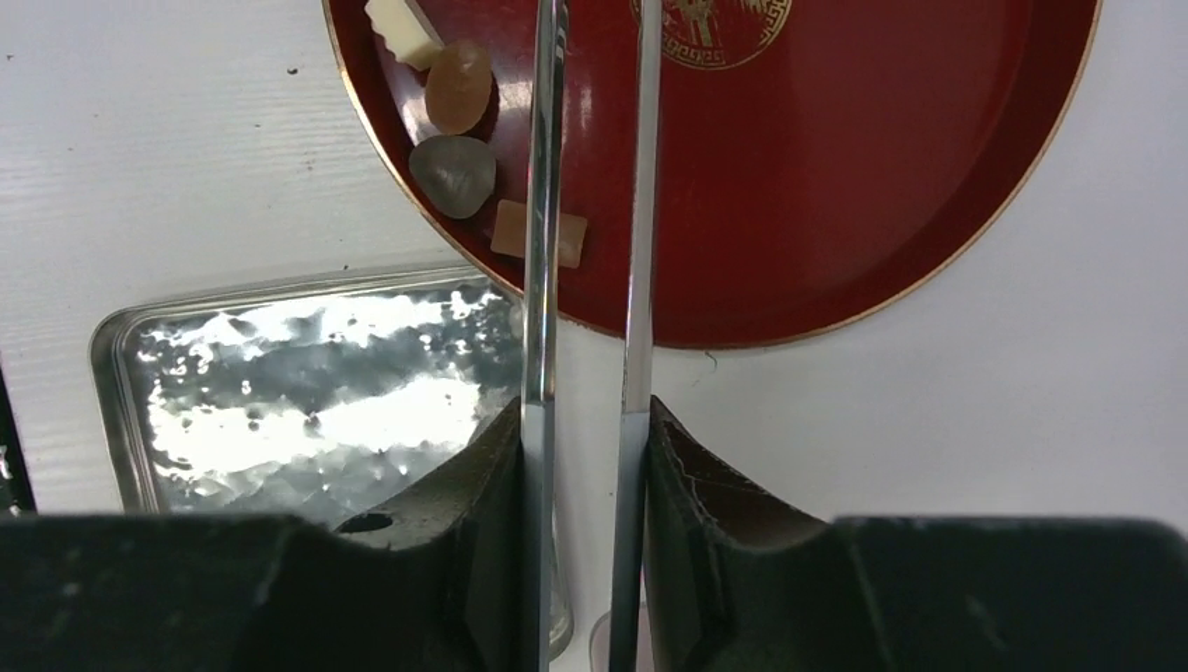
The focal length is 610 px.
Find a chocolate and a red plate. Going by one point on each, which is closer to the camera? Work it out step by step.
Chocolate: pixel (460, 73), depth ≈ 23.3 cm
Red plate: pixel (863, 112), depth ≈ 26.0 cm
Depths: 23.3 < 26.0
Answer: chocolate
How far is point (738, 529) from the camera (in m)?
0.070
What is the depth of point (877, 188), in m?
0.265
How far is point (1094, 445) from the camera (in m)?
0.291
